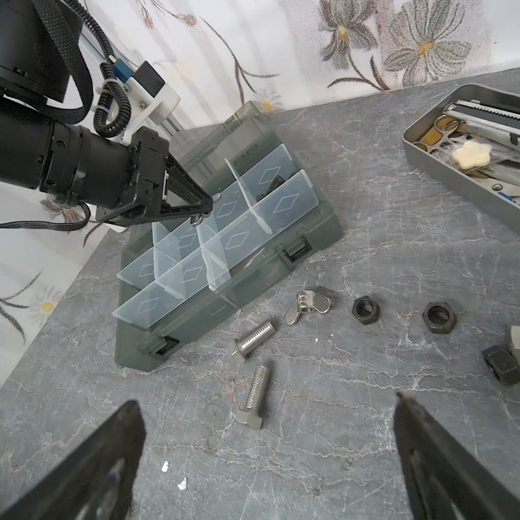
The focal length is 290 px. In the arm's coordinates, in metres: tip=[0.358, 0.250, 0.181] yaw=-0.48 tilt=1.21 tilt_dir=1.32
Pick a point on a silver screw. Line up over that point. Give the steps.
Silver screw: at (240, 347)
Where the gripper would land: (388, 463)
Gap right in the image ≈ -0.117 m
Gap up in the image ≈ 0.096 m
Image right, in the arm's axes = (cos(yaw), sin(yaw)) = (cos(-0.48), sin(-0.48)) = (0.887, -0.462)
Image up, in the arm's axes = (-sin(yaw), cos(yaw)) = (0.462, 0.887)
Move = gap right × image right + gap up × image up = -0.117 × (0.887, -0.462) + 0.096 × (0.462, 0.887) = (-0.059, 0.139) m
Goal = tip + move = (0.358, 0.250) + (-0.059, 0.139) = (0.299, 0.389) m
Distance to move = √((-0.059)² + 0.139²) = 0.151 m
Already lined up (within 0.02 m)? 0.151 ≥ 0.02, so no
